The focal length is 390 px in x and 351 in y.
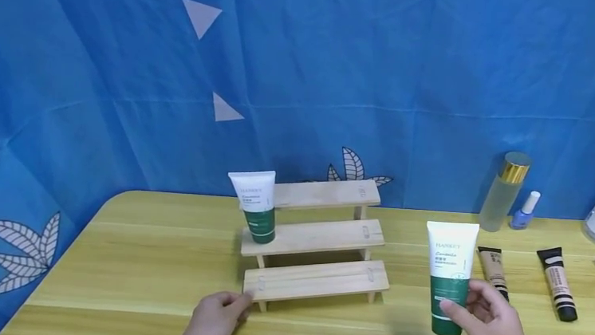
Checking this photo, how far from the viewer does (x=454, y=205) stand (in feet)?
2.193

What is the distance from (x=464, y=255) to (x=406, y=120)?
28.1 centimetres

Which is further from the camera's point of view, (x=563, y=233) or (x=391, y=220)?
(x=391, y=220)

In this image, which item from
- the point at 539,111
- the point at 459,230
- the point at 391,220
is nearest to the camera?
the point at 459,230

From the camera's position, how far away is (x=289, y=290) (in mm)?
528

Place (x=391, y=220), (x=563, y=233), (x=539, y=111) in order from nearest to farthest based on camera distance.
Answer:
(x=539, y=111) < (x=563, y=233) < (x=391, y=220)

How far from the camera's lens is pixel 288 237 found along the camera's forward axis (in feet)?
1.817

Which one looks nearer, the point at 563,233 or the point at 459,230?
the point at 459,230

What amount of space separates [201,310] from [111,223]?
12.85 inches

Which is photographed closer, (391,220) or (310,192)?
(310,192)

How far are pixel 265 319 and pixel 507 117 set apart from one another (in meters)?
0.479

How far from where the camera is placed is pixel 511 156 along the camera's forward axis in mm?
568

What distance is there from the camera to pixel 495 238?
619 millimetres

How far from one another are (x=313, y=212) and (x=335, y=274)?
15.3 cm

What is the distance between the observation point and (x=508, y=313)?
1.163 ft

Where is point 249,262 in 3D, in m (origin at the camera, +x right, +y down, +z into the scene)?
(-0.076, 0.170, 0.629)

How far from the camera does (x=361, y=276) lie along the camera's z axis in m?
0.532

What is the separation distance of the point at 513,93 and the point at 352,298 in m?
0.398

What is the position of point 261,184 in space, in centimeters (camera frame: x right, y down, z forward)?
(-4.3, 2.4, 48.0)

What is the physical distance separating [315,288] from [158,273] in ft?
0.821

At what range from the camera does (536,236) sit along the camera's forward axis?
61.8 centimetres

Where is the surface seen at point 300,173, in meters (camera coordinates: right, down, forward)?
(0.007, 0.011, 0.676)

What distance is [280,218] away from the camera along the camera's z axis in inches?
26.44
